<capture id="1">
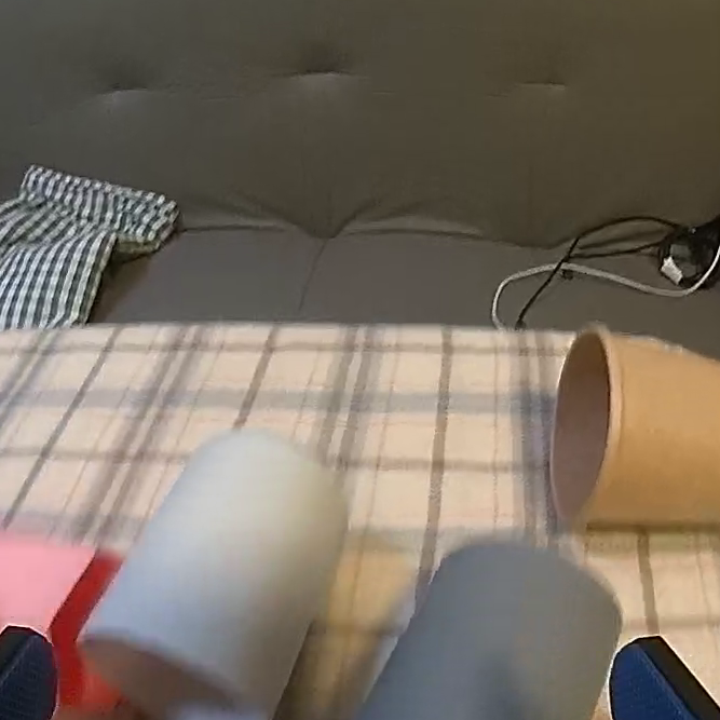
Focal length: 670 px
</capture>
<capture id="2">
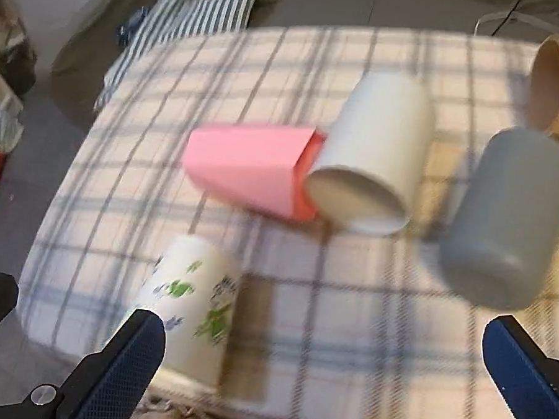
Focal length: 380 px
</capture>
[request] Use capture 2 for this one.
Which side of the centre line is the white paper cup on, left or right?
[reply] right
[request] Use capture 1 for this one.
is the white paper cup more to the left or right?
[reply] left
